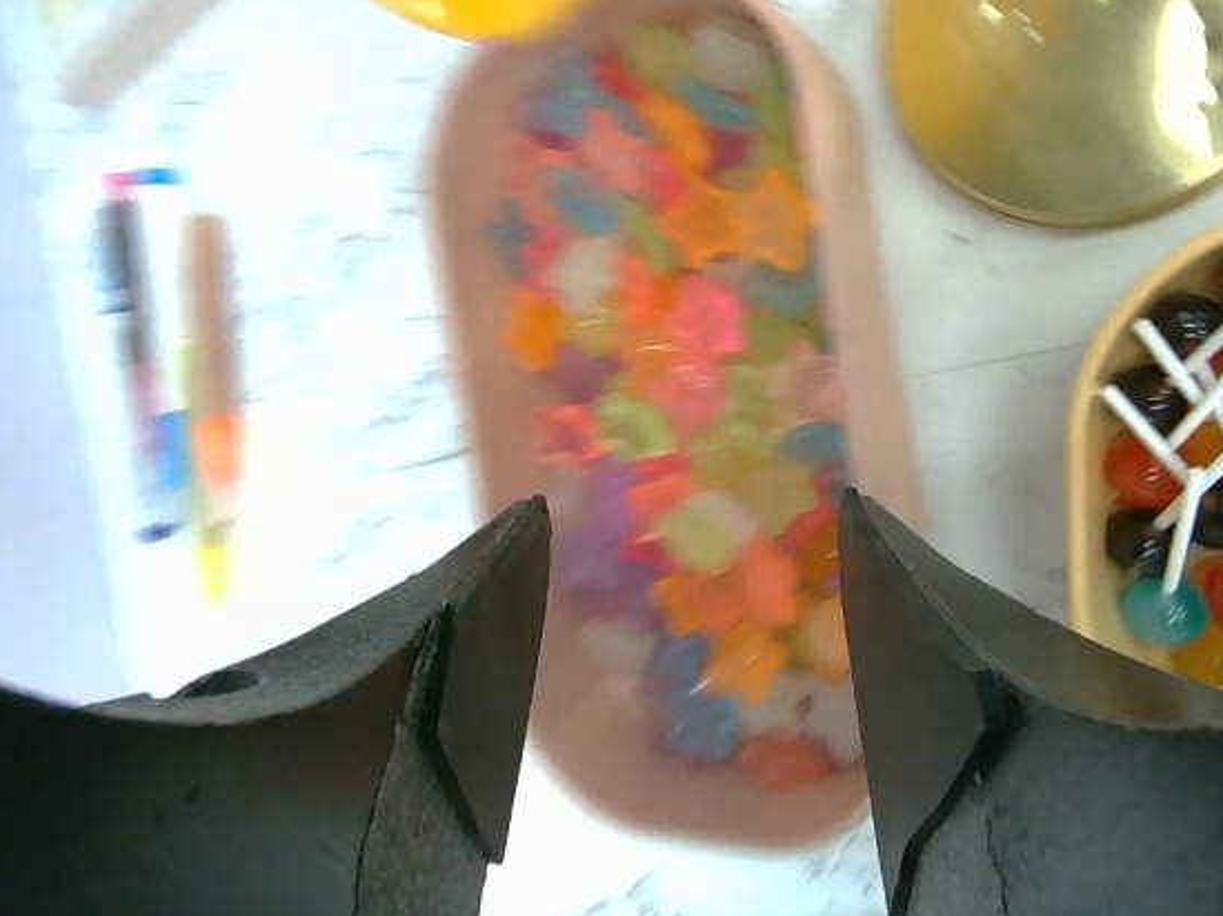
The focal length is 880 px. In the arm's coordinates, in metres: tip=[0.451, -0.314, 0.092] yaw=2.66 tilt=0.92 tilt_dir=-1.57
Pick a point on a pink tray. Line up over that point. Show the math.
Pink tray: pixel (588, 717)
Spot straight below the gripper: (824, 471)
Error right in the image ≈ -0.060 m
Error up in the image ≈ -0.069 m
Image right, in the arm's axes = (cos(yaw), sin(yaw)) = (cos(2.66), sin(2.66)) = (-0.886, 0.463)
Image up, in the arm's axes = (-sin(yaw), cos(yaw)) = (-0.463, -0.886)
Move = error right * image right + error up * image up = -0.060 * (-0.886, 0.463) + (-0.069) * (-0.463, -0.886) = (0.085, 0.033) m
New position = tip + move = (0.451, -0.314) + (0.085, 0.033) = (0.536, -0.281) m
Distance to move = sqrt(0.085^2 + 0.033^2) = 0.091 m
Lined up already (within 0.02 m)? 0.091 >= 0.02, so no
